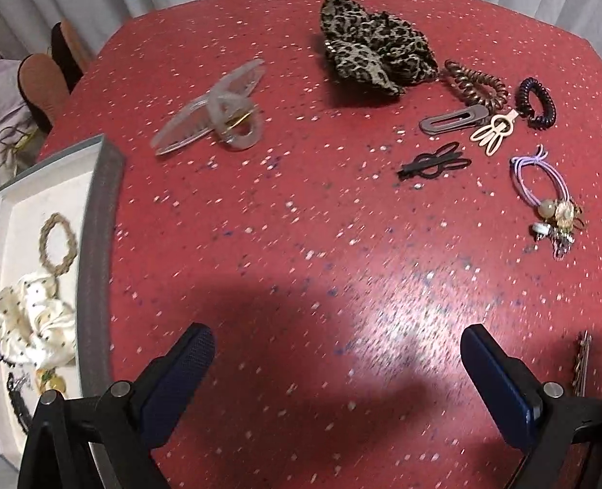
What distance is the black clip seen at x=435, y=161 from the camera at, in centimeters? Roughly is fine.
17

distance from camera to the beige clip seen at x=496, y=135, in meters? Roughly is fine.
0.17

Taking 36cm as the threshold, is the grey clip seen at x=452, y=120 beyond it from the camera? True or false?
false

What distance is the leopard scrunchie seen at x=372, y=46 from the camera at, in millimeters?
177

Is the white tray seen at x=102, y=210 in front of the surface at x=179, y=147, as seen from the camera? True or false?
true

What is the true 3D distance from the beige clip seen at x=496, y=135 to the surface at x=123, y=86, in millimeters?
362

